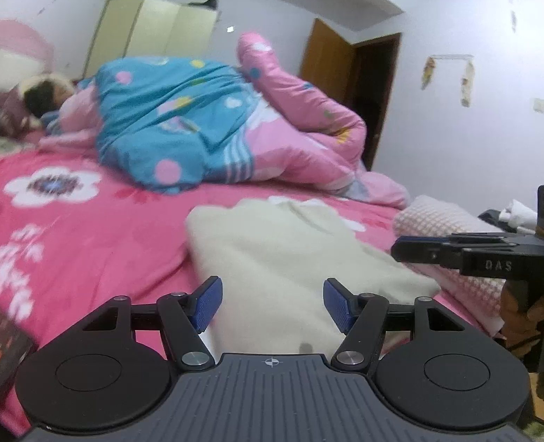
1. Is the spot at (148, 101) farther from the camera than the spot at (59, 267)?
yep
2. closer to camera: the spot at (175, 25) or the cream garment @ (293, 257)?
cream garment @ (293, 257)
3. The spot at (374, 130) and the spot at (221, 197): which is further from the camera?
spot at (374, 130)
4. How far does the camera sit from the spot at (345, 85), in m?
2.76
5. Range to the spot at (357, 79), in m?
2.66
